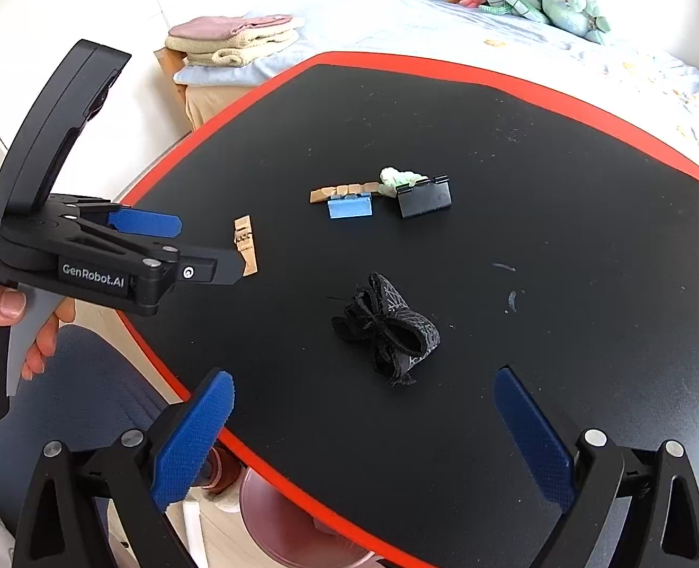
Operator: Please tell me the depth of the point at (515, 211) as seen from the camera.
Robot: I'd estimate 22.1cm.
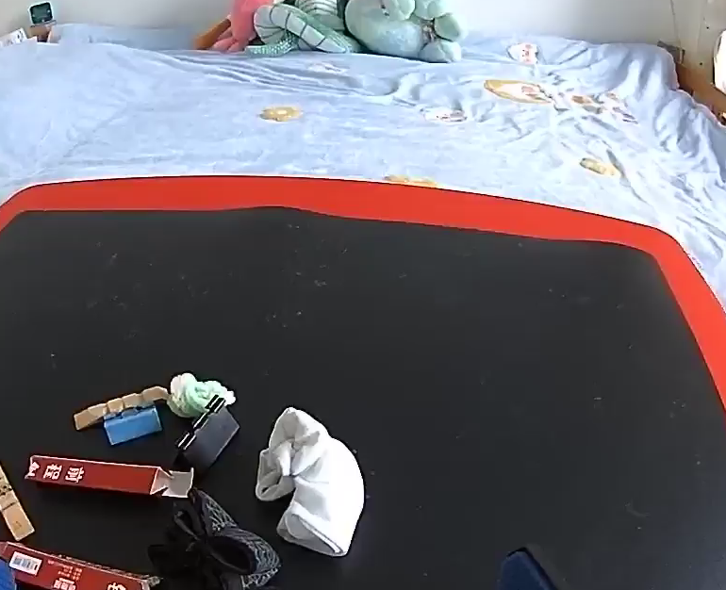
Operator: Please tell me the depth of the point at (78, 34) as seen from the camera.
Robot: I'd estimate 147.3cm.
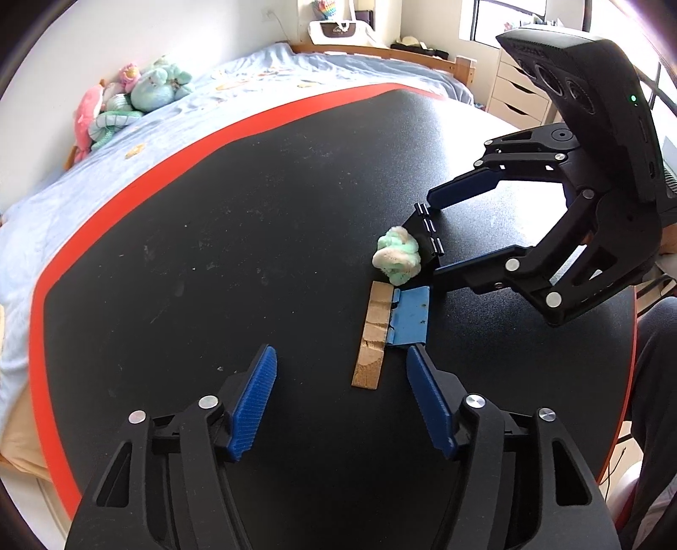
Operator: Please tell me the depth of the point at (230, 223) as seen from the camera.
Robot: I'd estimate 17.5cm.
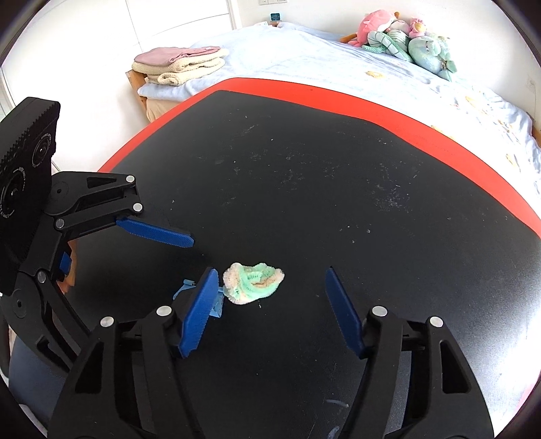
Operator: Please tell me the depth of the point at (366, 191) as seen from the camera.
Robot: I'd estimate 16.4cm.
